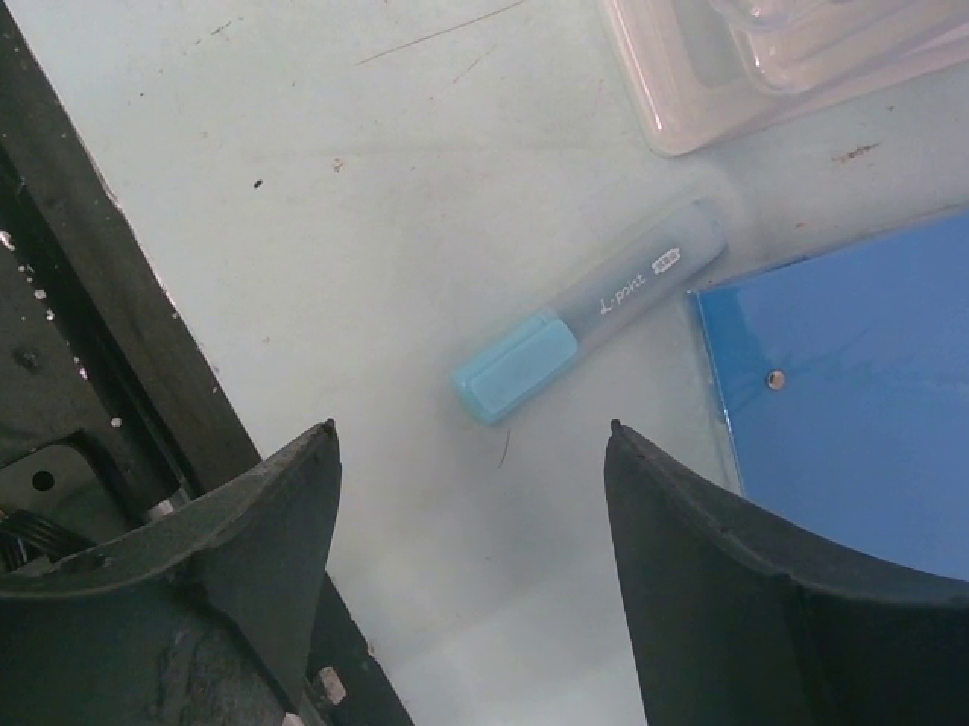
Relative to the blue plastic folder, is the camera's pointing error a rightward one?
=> no
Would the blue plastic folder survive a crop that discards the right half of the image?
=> no
